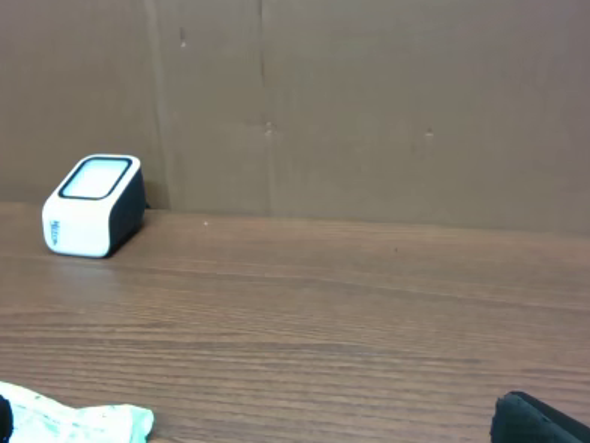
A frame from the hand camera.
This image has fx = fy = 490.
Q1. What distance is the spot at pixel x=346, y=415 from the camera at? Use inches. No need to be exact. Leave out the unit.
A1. 13

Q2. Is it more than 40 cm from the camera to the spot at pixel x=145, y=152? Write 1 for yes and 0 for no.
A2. 1

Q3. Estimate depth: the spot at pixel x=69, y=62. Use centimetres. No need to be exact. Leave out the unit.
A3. 64

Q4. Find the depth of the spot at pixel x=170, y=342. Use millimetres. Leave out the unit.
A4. 410

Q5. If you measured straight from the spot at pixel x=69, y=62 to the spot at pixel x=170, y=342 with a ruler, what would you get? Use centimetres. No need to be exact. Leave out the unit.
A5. 43

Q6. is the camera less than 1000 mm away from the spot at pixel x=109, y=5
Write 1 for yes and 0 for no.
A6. 1

